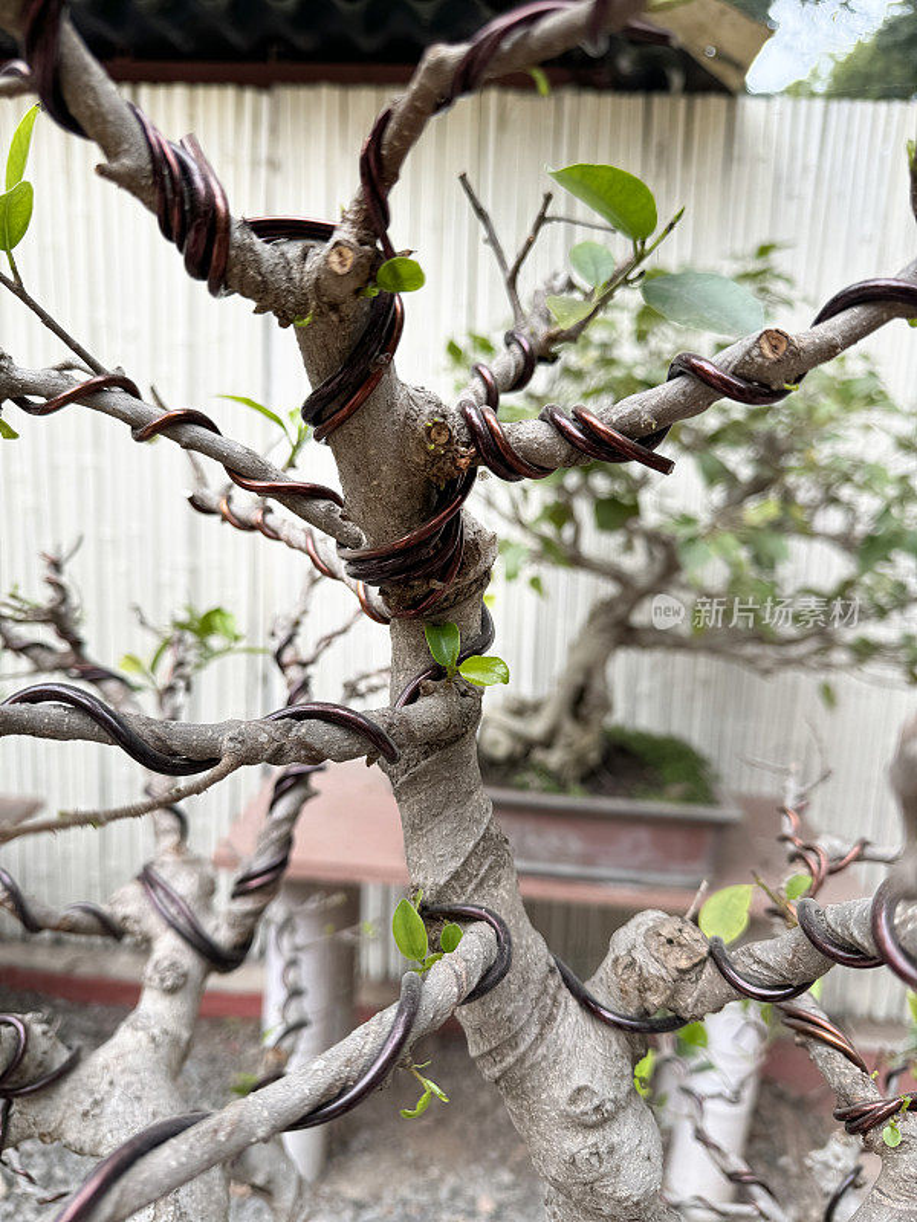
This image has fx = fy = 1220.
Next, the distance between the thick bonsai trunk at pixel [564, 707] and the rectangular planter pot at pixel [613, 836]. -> 1.0 feet
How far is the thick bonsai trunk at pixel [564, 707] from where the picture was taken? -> 7.6 feet
